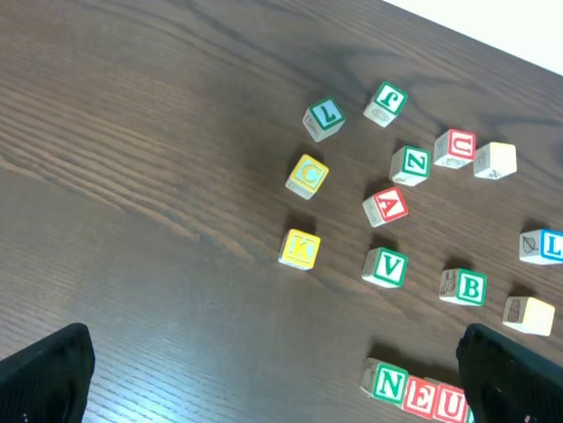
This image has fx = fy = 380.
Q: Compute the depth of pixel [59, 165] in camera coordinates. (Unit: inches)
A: about 14.4 in
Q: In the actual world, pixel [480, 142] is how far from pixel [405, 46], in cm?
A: about 14.3 cm
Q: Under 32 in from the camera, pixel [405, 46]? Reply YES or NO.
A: YES
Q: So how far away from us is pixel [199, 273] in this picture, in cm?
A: about 36.4 cm
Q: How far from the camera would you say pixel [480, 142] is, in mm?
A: about 442 mm
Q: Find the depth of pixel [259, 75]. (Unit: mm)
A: about 418 mm
